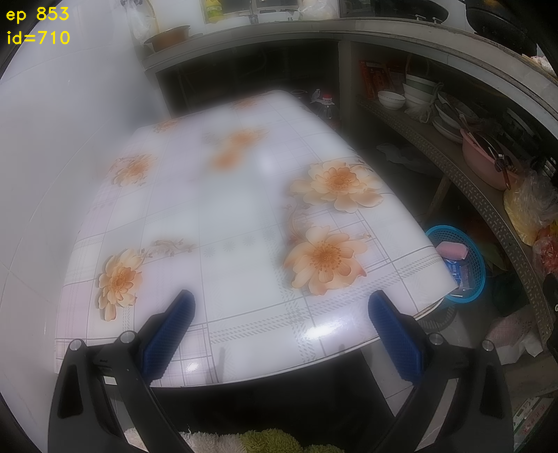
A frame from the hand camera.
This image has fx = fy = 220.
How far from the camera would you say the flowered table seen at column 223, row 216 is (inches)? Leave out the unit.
10.8
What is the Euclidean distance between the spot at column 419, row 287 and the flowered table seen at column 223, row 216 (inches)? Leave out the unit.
9.7
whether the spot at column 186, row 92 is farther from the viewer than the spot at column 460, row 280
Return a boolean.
true
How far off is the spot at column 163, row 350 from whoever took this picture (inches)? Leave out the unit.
2.8
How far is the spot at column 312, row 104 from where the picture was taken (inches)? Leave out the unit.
39.2
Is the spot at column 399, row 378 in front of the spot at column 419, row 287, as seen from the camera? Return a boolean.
false
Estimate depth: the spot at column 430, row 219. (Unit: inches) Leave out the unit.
27.6
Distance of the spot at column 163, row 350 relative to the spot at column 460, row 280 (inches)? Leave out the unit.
23.7
